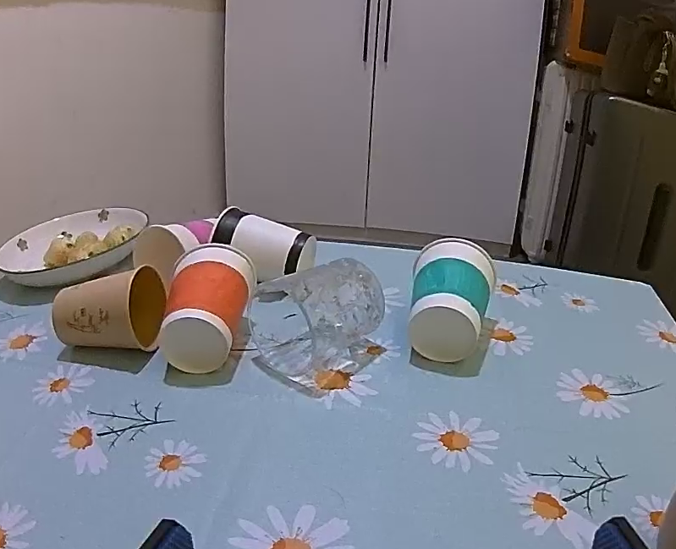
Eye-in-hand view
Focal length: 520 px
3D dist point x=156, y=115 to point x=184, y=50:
252 millimetres
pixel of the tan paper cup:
x=108, y=322
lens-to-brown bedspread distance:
not in frame
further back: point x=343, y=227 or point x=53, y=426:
point x=343, y=227
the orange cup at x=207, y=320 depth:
366 millimetres
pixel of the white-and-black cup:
x=264, y=242
